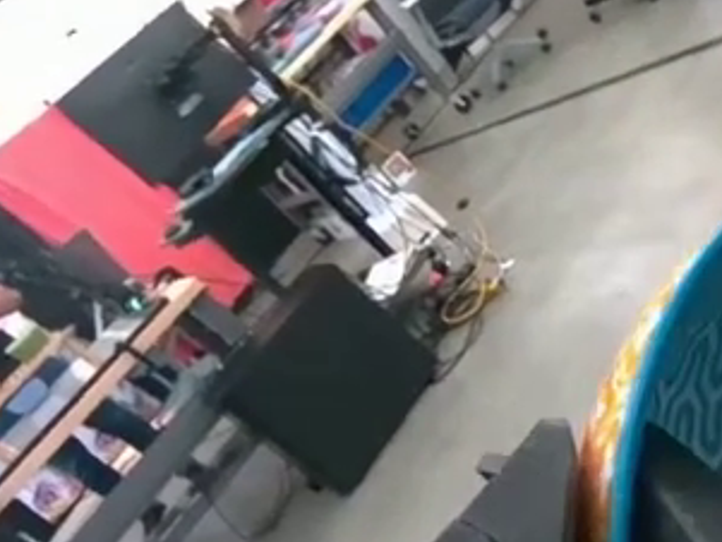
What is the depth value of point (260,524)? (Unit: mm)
3128 millimetres.
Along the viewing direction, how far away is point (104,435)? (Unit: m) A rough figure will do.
3.38 metres.
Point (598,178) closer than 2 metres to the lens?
No.
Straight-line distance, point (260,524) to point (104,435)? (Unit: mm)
750 millimetres.
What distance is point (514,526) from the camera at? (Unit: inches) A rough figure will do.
3 inches.
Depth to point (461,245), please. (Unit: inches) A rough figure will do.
140 inches.
